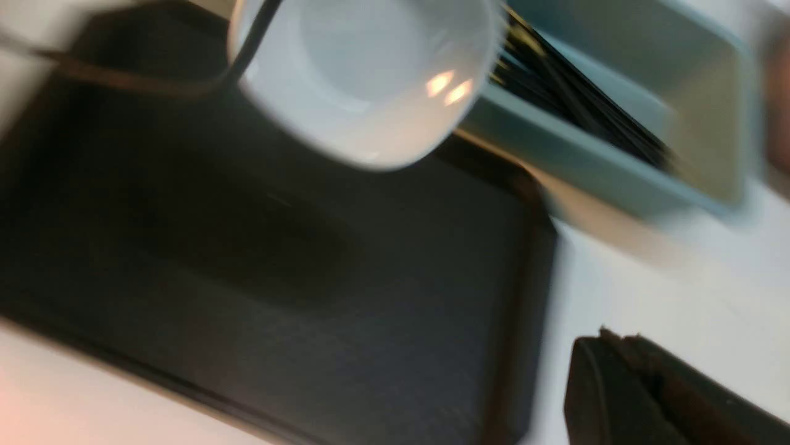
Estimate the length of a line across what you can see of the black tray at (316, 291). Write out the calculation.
Actual size: about 22.9 cm
Edges: (235, 416), (294, 142)
Apparent size = sqrt((294 - 235)^2 + (416 - 142)^2) = 280 px
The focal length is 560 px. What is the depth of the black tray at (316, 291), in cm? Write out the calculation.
Distance = focal length * actual size / apparent size = 560 * 22.9 / 280 = 45.8 cm
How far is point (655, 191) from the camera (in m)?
0.480
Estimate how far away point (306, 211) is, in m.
0.469
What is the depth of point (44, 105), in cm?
43.5
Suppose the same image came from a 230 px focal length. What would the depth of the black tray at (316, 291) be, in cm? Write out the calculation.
Distance = focal length * actual size / apparent size = 230 * 22.9 / 280 = 18.8 cm
